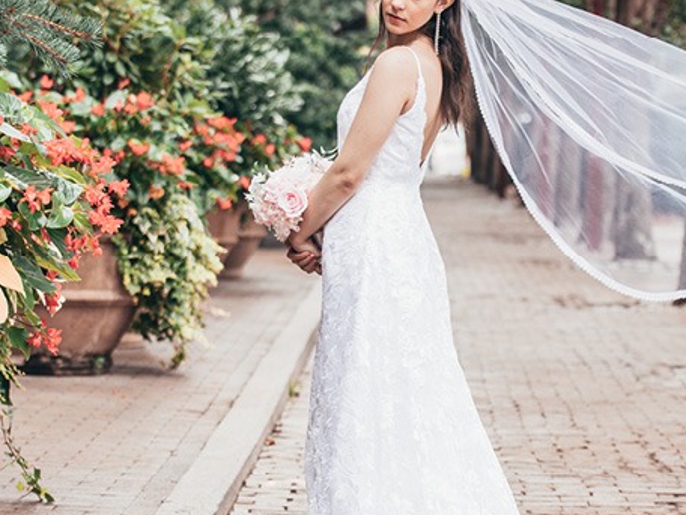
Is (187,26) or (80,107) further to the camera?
(187,26)

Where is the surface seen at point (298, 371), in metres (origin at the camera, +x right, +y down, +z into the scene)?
(-0.29, 0.74, 12.01)

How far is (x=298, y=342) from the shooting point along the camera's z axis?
12.6 meters

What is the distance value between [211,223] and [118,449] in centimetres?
825

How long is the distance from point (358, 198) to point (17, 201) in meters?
1.09

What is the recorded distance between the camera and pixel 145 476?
7.76 meters

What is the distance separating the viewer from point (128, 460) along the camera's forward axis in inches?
321

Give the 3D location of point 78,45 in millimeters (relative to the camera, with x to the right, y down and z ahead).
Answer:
(-1033, -828, 7207)

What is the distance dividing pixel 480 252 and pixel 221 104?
8458 millimetres

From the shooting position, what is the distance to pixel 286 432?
9.67 metres

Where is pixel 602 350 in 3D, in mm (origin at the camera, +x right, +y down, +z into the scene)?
(1921, 685, 13574)

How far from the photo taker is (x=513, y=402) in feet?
35.4

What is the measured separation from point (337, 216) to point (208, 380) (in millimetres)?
5059

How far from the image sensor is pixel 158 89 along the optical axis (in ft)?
40.4

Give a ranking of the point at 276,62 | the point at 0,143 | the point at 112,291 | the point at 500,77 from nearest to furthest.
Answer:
the point at 0,143
the point at 500,77
the point at 112,291
the point at 276,62

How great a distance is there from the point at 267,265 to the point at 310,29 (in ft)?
11.0

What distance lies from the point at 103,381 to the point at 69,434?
1945 mm

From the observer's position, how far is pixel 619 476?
8.38 m

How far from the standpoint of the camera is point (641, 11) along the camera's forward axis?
21.7 meters

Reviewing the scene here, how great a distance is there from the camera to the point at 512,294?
18.4 m

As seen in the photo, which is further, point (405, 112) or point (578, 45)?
point (578, 45)

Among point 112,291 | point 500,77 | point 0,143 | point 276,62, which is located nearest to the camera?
point 0,143
